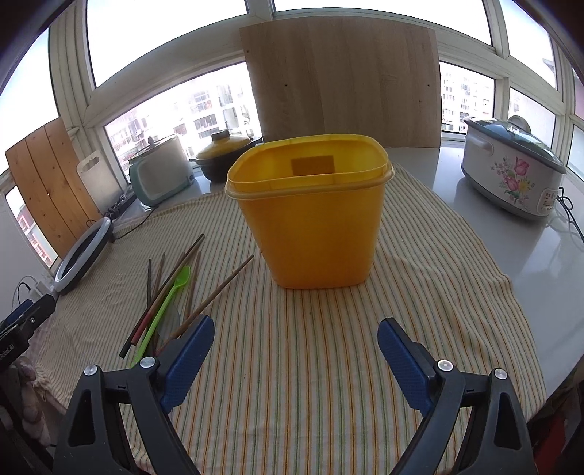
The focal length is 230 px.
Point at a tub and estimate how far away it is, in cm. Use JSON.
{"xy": [310, 212], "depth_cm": 16.9}
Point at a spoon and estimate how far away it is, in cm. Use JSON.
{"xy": [164, 307], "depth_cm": 25.1}
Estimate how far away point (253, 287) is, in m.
0.275
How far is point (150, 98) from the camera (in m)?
0.492
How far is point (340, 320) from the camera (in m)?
0.224
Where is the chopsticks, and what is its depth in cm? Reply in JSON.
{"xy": [193, 285], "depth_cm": 29.1}
